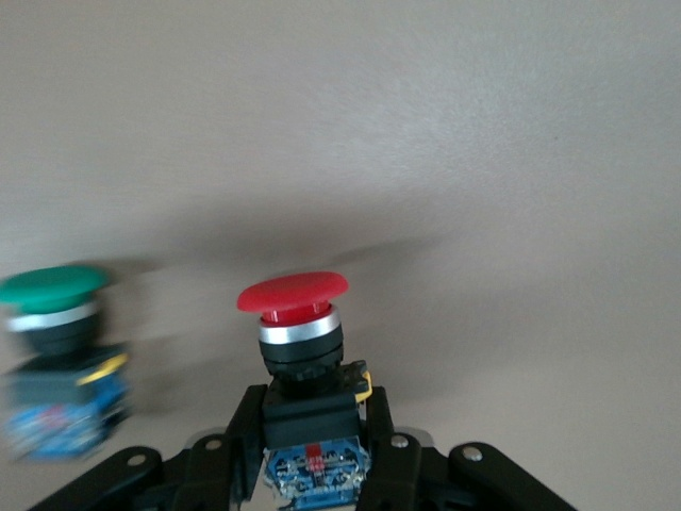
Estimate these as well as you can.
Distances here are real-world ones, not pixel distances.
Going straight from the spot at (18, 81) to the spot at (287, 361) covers 0.168 m.
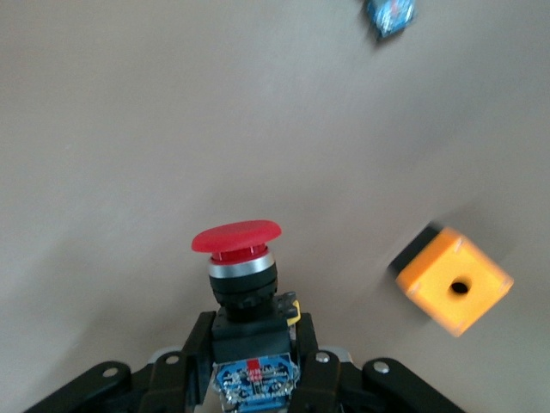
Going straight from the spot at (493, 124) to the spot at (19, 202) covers 0.537 m.
